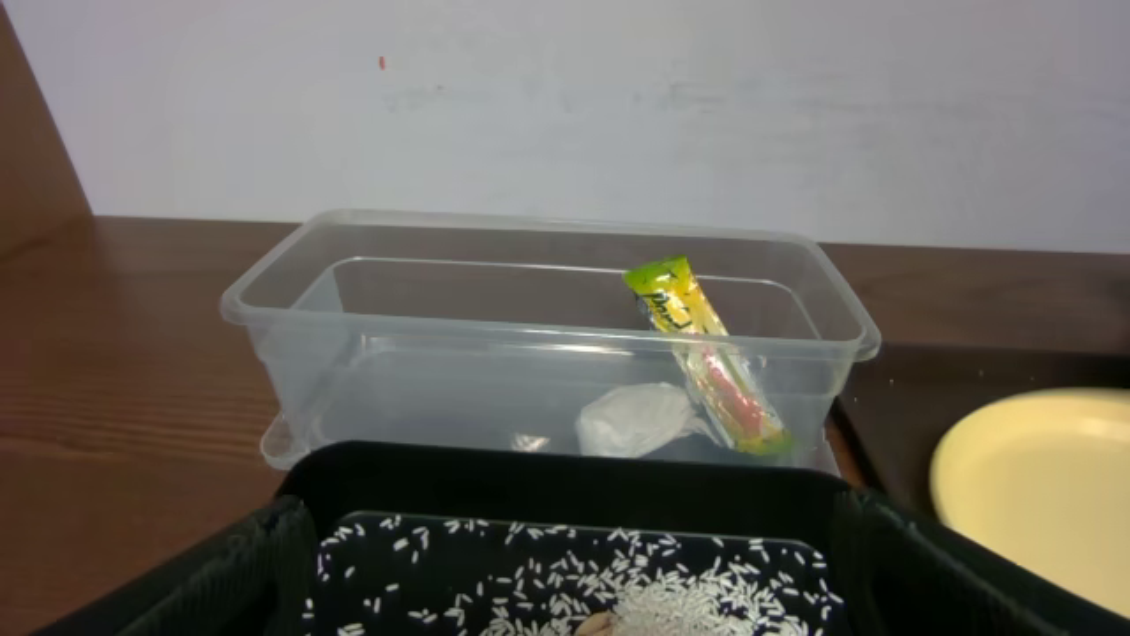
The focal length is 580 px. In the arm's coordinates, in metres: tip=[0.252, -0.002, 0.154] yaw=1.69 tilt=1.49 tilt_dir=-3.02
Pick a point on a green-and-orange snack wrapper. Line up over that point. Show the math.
Green-and-orange snack wrapper: at (661, 281)
Spot straight below the gripper: below the image
Error right in the image ~ 0.058 m
Error up in the image ~ 0.241 m
Image right, in the arm's axes = (cos(yaw), sin(yaw)) = (cos(1.69), sin(1.69)) = (-0.119, 0.993)
Image up, in the arm's axes = (-sin(yaw), cos(yaw)) = (-0.993, -0.119)
Move = error right * image right + error up * image up = 0.058 * (-0.119, 0.993) + 0.241 * (-0.993, -0.119) = (-0.246, 0.029) m
New position = tip + move = (0.252, -0.002) + (-0.246, 0.029) = (0.006, 0.027) m
Length of the move = sqrt((-0.246)**2 + 0.029**2) = 0.248 m
Lined up before the move (within 0.02 m)? 0.248 >= 0.02, so no
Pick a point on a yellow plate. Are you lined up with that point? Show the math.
Yellow plate: at (1030, 470)
Spot straight below the gripper: below the image
Error right in the image ~ 0.272 m
Error up in the image ~ 0.172 m
Image right, in the arm's axes = (cos(yaw), sin(yaw)) = (cos(1.69), sin(1.69)) = (-0.119, 0.993)
Image up, in the arm's axes = (-sin(yaw), cos(yaw)) = (-0.993, -0.119)
Move = error right * image right + error up * image up = 0.272 * (-0.119, 0.993) + 0.172 * (-0.993, -0.119) = (-0.203, 0.250) m
New position = tip + move = (0.252, -0.002) + (-0.203, 0.250) = (0.049, 0.248) m
Length of the move = sqrt((-0.203)**2 + 0.250**2) = 0.322 m
Lined up (within 0.02 m)? 0.322 >= 0.02, so no
